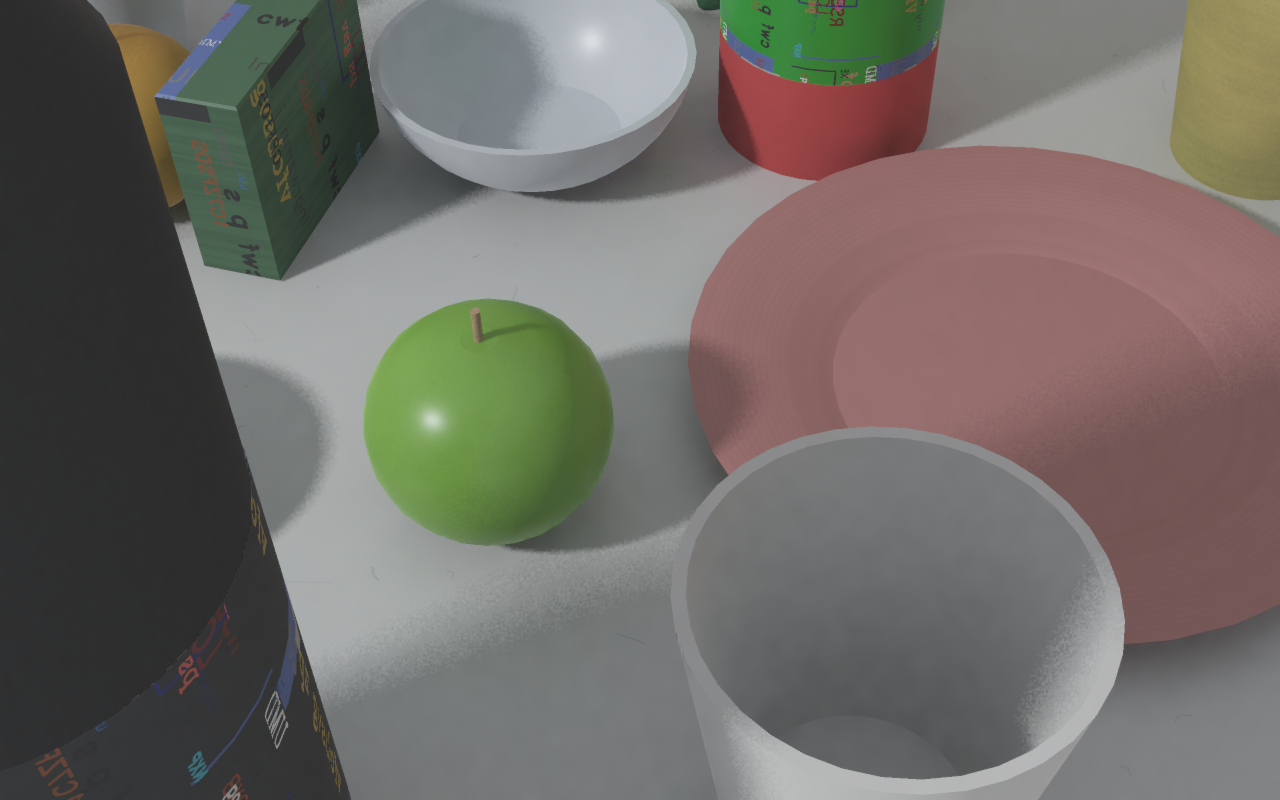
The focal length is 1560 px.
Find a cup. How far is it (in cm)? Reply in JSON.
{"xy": [892, 622], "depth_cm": 36.9}
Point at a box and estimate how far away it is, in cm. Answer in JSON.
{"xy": [268, 127], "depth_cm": 48.3}
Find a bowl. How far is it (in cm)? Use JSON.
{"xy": [533, 85], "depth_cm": 57.8}
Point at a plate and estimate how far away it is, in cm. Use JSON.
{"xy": [1027, 351], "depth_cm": 47.8}
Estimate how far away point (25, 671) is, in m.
0.204
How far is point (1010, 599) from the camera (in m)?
0.343
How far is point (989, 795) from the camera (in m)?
0.283
